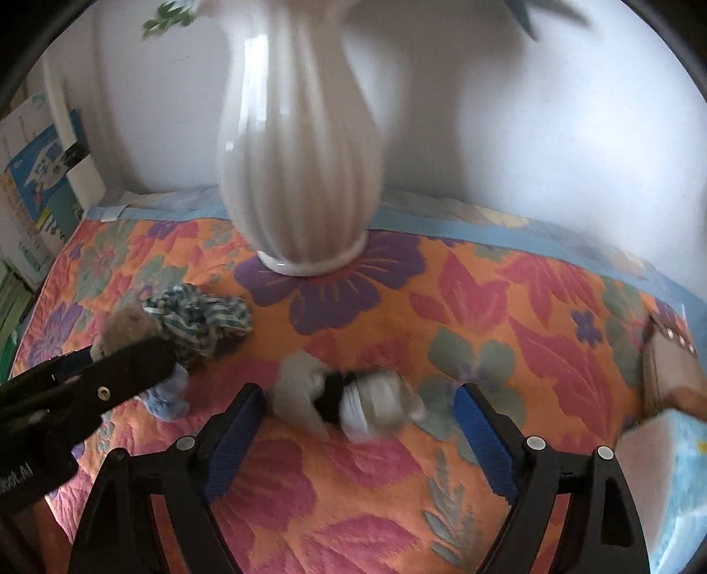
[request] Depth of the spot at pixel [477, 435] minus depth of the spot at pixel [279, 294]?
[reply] about -68 millimeters
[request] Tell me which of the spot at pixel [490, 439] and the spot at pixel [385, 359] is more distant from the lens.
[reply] the spot at pixel [385, 359]
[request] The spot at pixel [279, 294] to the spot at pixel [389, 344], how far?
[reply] about 70 millimeters
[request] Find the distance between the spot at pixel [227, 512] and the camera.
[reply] about 86 millimeters
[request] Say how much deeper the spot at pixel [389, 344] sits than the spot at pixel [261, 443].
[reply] about 27 millimeters
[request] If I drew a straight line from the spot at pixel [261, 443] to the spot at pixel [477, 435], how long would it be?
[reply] about 90 millimeters
